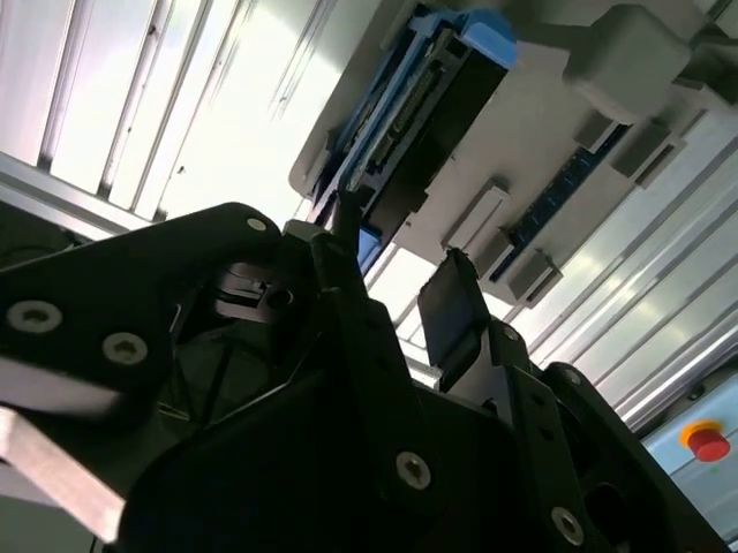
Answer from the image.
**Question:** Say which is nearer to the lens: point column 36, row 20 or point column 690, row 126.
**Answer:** Point column 36, row 20.

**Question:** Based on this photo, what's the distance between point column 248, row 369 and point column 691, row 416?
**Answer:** 122.3 cm.

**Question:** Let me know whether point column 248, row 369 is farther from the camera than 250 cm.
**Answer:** Nope.

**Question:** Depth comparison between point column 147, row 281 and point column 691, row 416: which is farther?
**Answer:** Point column 691, row 416.

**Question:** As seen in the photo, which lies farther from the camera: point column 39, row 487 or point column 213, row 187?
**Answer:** Point column 213, row 187.

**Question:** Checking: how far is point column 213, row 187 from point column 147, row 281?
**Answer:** 26.0 cm.

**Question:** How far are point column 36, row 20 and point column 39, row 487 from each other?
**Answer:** 30.4 cm.

